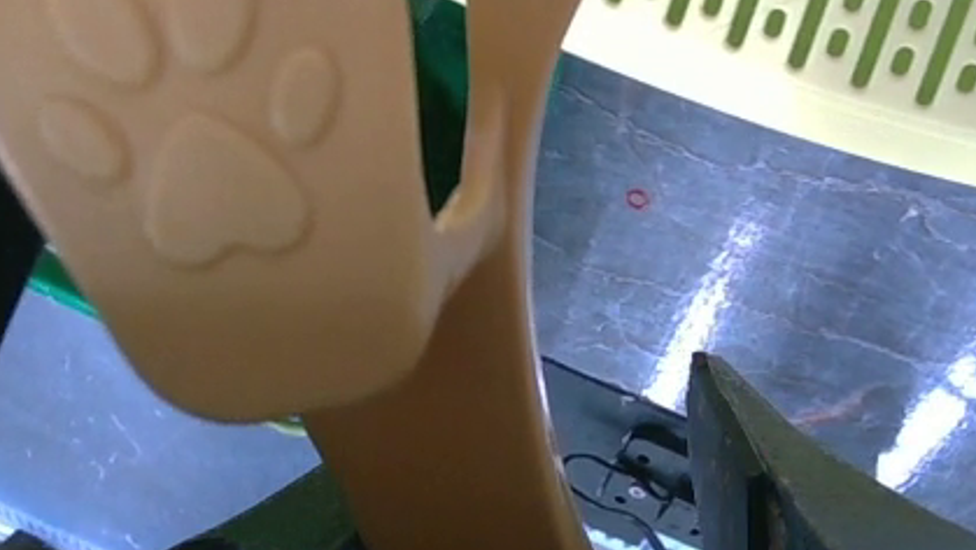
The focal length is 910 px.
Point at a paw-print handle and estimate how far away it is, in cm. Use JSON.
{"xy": [173, 15], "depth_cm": 4.9}
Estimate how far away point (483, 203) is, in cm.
7.2
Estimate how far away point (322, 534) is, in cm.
7.9
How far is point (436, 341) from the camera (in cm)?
7.5
